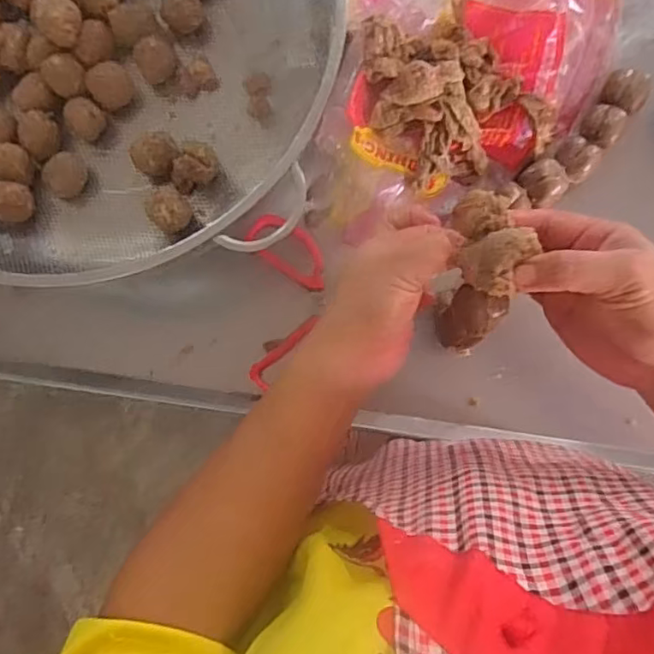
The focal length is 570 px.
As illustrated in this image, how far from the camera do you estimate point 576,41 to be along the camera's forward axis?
455 millimetres

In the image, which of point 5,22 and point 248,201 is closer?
point 248,201

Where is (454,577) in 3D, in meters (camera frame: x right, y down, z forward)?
(0.054, 0.106, 0.237)

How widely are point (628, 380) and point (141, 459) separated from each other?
1185 mm

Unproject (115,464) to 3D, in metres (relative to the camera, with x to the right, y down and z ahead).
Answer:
(-0.486, 0.318, 1.306)

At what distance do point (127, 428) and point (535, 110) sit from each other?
112.2 centimetres

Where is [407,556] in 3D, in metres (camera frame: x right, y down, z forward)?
(0.037, 0.105, 0.256)

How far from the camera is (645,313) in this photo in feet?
0.946

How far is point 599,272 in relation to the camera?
11.44 inches

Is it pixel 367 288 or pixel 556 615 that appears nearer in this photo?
pixel 556 615

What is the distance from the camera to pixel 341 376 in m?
0.332

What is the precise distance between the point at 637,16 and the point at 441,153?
0.202m

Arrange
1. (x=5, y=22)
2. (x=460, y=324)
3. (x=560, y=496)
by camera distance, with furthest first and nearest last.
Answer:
1. (x=5, y=22)
2. (x=460, y=324)
3. (x=560, y=496)

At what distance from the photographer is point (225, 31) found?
516mm

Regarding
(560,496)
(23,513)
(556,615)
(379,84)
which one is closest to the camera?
(556,615)

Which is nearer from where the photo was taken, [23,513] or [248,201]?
[248,201]

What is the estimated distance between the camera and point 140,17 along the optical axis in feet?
1.644

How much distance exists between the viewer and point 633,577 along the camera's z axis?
0.221m

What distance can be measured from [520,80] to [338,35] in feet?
0.501

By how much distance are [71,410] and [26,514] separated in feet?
0.837

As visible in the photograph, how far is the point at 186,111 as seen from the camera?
511 millimetres

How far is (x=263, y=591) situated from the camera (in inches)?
12.51
